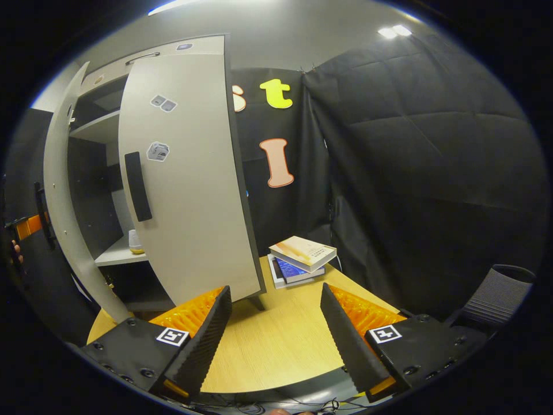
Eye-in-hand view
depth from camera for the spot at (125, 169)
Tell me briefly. From the viewpoint of this photo, the spot at (125, 169) is 23.2 cm away.
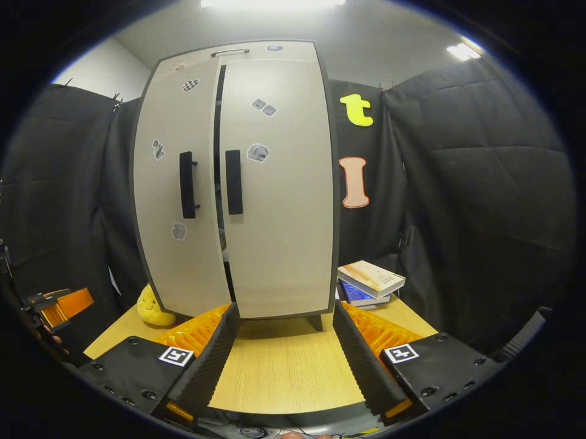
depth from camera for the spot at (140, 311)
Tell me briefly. From the viewpoint of this photo, the spot at (140, 311) is 45.6 cm away.
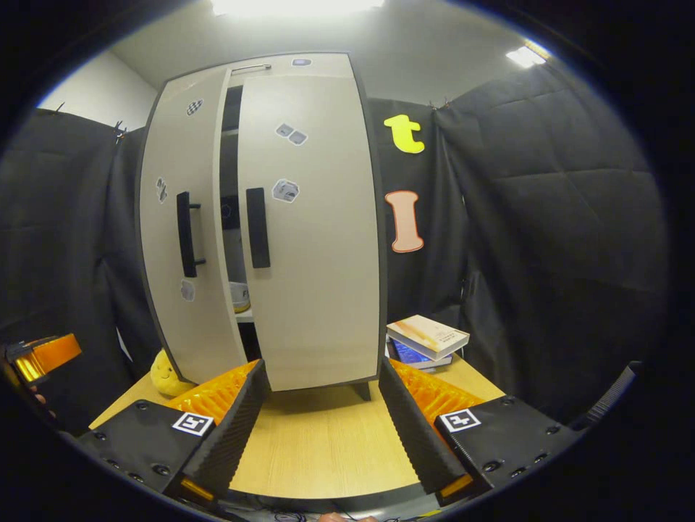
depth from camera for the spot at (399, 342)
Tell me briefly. From the viewpoint of this photo, the spot at (399, 342) is 76.7 cm away.
